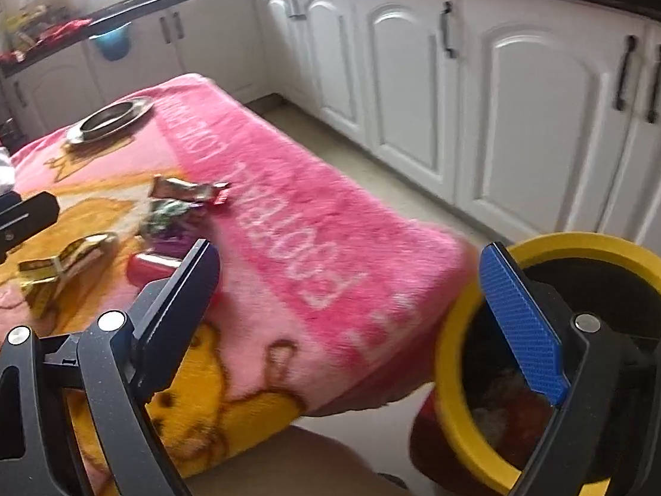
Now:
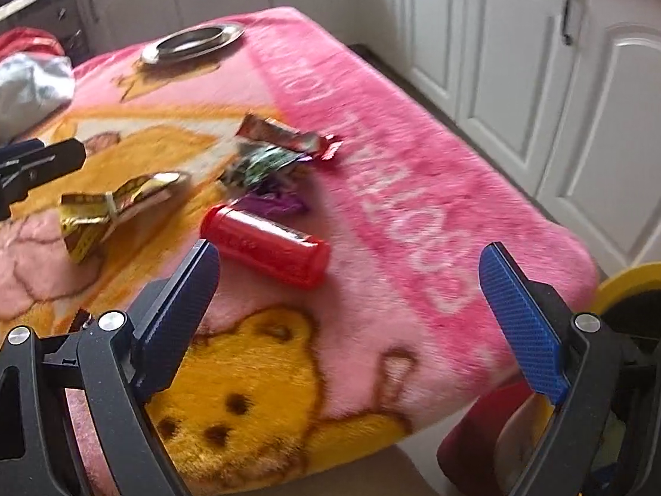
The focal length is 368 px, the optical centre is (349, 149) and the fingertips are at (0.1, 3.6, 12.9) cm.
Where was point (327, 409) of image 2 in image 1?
[231, 393]
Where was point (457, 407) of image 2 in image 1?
[340, 383]
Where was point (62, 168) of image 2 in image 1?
[35, 225]
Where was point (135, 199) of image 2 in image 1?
[76, 258]
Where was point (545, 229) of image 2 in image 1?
[406, 227]
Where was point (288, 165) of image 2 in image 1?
[185, 213]
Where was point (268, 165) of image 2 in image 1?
[169, 215]
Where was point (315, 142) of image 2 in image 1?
[209, 191]
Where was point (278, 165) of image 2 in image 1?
[177, 214]
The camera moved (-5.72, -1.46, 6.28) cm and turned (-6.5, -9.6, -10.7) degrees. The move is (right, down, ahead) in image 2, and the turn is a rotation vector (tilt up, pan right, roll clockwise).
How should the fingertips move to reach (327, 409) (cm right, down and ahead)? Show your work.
Match in image 1: (231, 393)
Lens distortion: noticeable, but triangulation still works here
Corrected for the turn = (231, 393) rotated by (6.5, 9.6, 10.7) degrees = (266, 310)
Shift in y = 310 - 409 = -99 px
Pixels from centre = 310 - 149 = 161 px
Depth = (focal length × move down - pixels from centre × move ahead) / shift = (368 × (-1.46) - 161 × 6.28) / (-99) = (-537.28 - 1011.08) / (-99) = -1548.36 / (-99) = 15.6 cm
Right of the camera ≈ -1.2 cm
Down from the camera ≈ 13.5 cm
Offset = (right, down, depth) - fingertips = (-1.2, 13.5, 15.6) - (0.1, 3.6, 12.9) = (-1.3, 9.9, 2.7) cm
Would closing now pinch that exact spot? no
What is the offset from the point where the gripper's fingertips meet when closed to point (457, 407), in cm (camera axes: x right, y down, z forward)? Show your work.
Match in image 1: (340, 383)
Lens distortion: too large to triangulate
Depth by eye ≈ 16.3 cm
Right of the camera ≈ 6.1 cm
Down from the camera ≈ 14.6 cm
Offset = (right, down, depth) - fingertips = (6.1, 14.6, 16.3) - (0.1, 3.6, 12.9) = (6.0, 11.0, 3.4) cm
Would closing now pinch that exact spot? no
